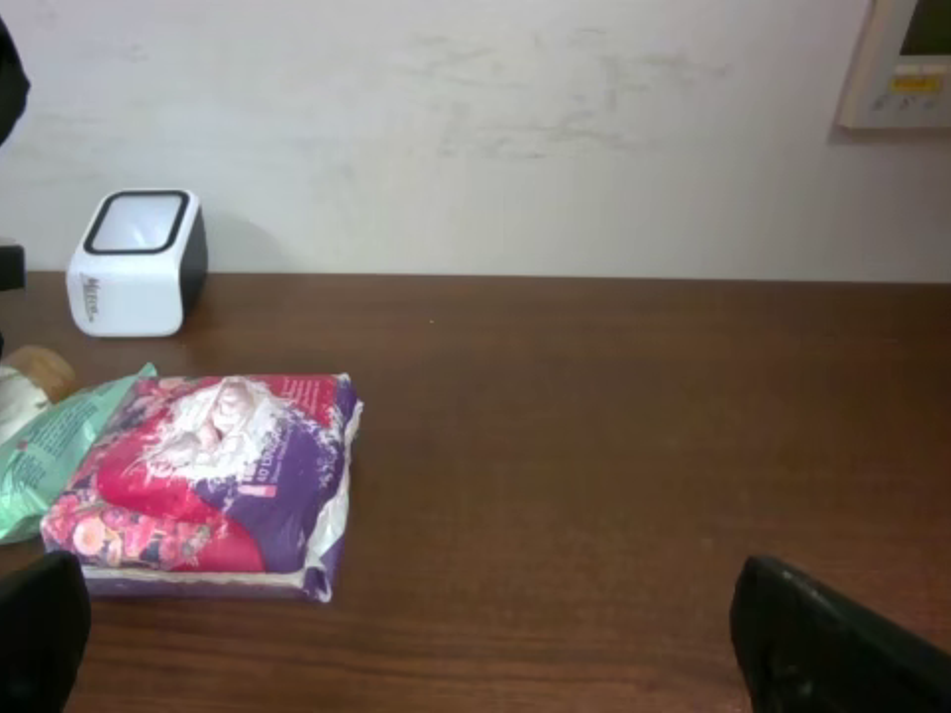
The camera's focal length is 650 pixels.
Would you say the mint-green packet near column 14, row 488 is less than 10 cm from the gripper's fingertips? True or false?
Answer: False.
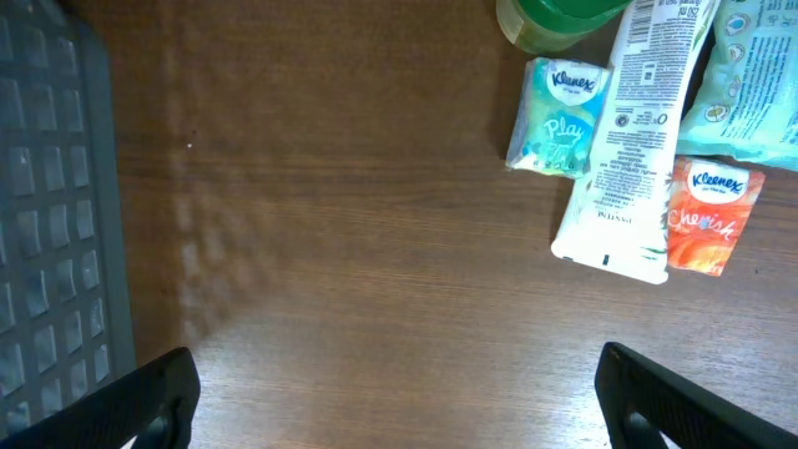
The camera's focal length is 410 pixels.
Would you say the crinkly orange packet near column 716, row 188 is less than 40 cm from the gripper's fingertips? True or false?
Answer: True.
